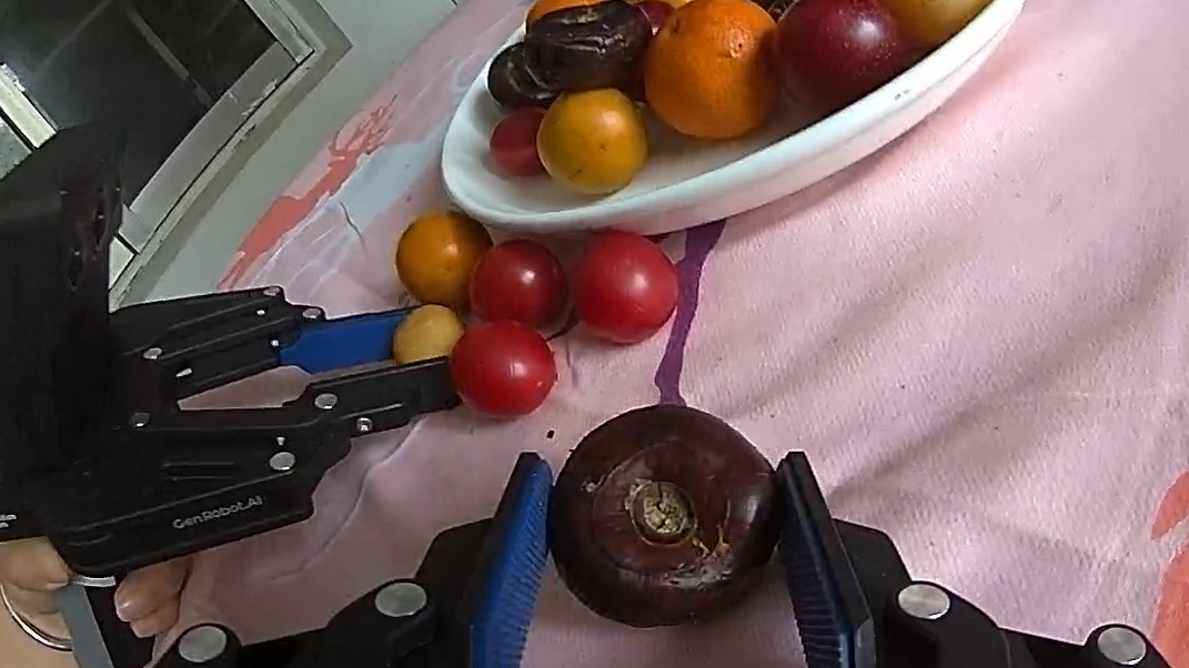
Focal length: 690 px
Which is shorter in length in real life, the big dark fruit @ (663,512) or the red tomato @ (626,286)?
The red tomato
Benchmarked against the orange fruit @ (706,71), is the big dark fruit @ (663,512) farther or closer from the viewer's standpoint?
Closer
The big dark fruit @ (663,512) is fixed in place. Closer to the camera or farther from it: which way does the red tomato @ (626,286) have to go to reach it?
Closer
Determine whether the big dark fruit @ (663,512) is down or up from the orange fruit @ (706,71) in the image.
Down
